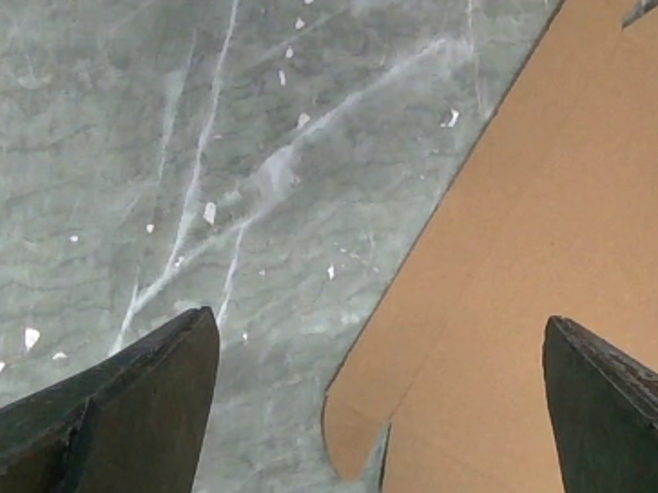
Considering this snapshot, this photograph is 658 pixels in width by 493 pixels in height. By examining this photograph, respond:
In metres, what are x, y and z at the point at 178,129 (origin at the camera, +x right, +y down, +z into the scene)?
(-0.049, -0.038, 0.235)

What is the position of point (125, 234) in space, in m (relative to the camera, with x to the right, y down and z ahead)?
(-0.065, -0.004, 0.233)

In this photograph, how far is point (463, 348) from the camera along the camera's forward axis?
0.933 feet

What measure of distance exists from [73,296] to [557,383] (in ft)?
0.511

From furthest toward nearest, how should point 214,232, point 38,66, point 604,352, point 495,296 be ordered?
point 495,296 > point 214,232 > point 38,66 > point 604,352

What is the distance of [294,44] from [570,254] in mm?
147

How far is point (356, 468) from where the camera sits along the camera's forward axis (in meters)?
0.273

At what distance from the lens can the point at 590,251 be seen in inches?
11.92

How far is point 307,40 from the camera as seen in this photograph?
0.247 meters

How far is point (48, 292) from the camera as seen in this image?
0.745 ft

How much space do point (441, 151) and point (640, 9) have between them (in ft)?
0.384

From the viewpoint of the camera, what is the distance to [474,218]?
0.916ft

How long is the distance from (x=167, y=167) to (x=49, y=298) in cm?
5.5

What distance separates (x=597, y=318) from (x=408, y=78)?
0.138m

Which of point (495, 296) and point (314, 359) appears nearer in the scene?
point (314, 359)

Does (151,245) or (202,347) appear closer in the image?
(202,347)

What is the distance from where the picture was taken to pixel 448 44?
10.48 inches

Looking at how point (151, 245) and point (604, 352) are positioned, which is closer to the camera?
point (604, 352)

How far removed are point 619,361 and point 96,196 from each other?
0.554ft

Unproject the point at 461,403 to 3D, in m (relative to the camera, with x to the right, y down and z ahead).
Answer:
(0.054, 0.064, 0.287)

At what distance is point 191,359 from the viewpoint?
0.133 meters

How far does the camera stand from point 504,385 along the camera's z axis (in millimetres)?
294

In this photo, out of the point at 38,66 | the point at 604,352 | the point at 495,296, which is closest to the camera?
the point at 604,352
